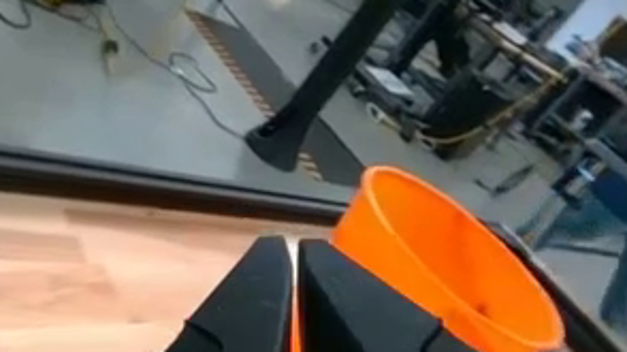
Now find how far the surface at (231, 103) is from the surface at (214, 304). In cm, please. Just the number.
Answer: 310.5
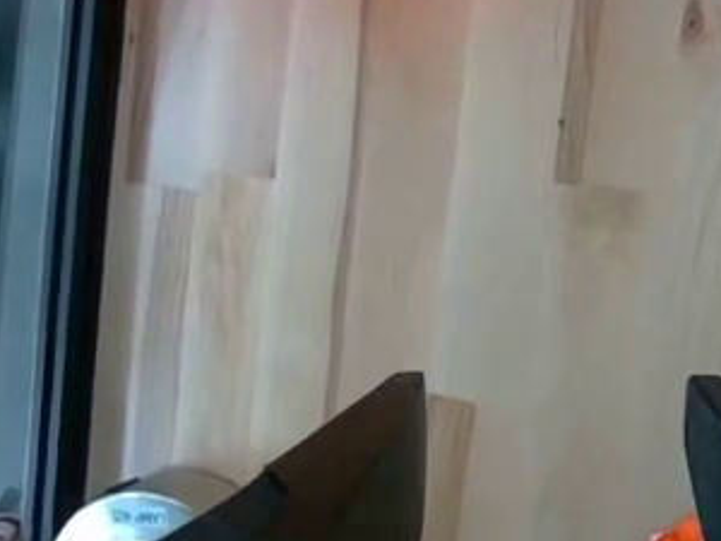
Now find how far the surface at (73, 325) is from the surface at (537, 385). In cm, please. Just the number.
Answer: 23.7
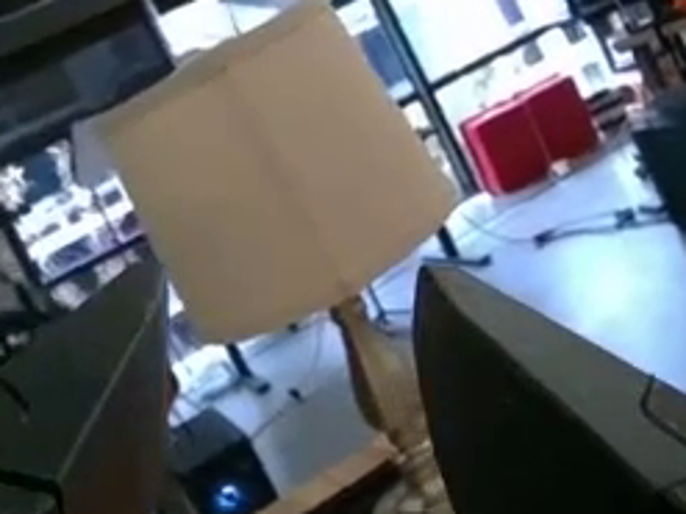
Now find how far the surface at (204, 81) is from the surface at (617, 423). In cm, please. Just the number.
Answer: 62.0
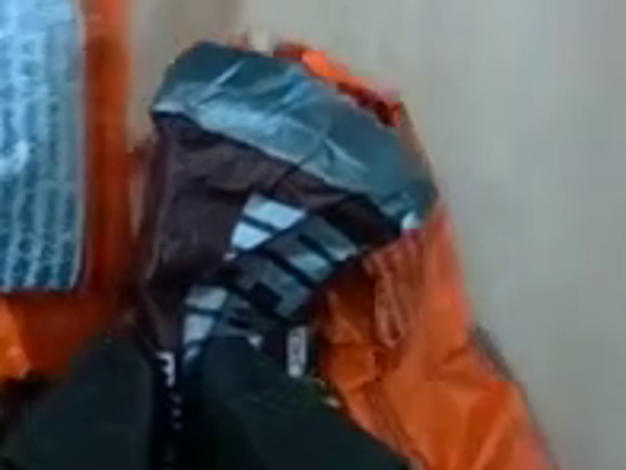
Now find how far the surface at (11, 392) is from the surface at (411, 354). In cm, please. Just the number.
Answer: 4.5
